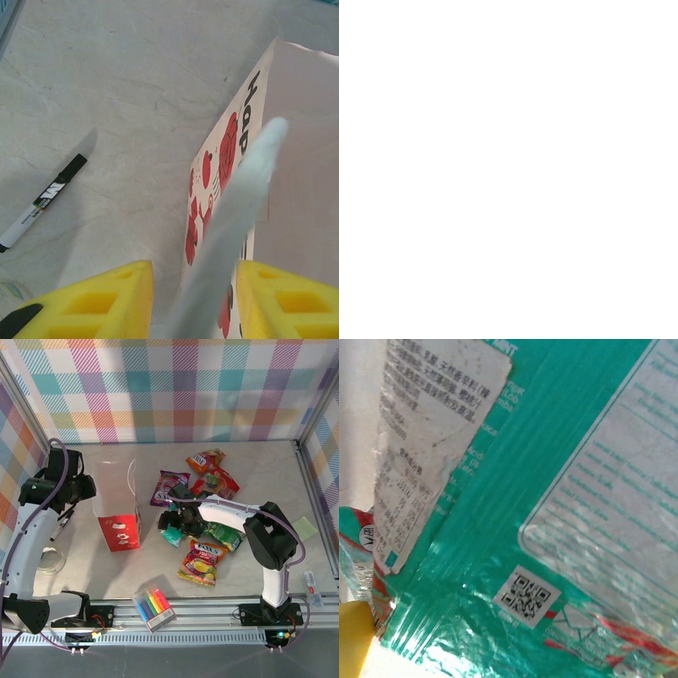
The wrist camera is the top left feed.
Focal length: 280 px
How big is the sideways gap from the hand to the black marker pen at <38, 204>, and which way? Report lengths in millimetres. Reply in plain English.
The horizontal offset in the image from the tool tip to the black marker pen at <38, 204> is 187 millimetres to the left.
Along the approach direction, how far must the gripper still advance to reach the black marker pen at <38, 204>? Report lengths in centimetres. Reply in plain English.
For the fingertips to be even with the black marker pen at <38, 204>, the arm must advance 21.3 centimetres.
